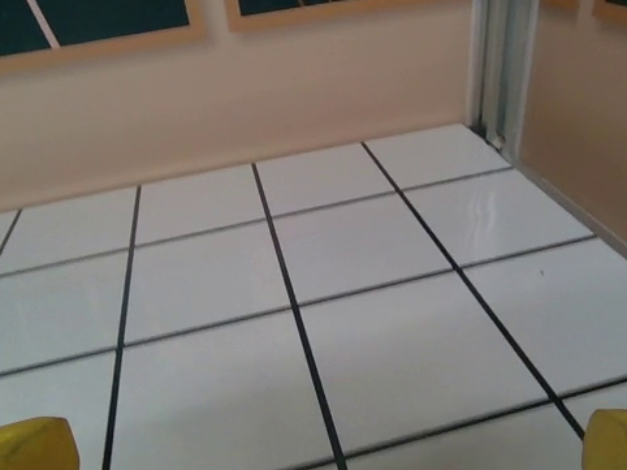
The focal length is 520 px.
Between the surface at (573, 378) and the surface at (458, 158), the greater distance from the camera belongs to the surface at (458, 158).
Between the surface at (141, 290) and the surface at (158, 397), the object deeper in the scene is the surface at (141, 290).
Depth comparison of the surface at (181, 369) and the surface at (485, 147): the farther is the surface at (485, 147).
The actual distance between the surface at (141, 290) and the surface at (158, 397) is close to 9.1cm.
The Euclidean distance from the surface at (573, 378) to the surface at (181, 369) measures 19.2cm.
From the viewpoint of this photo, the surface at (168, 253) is 35.5cm away.
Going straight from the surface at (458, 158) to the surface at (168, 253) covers 24.2cm.
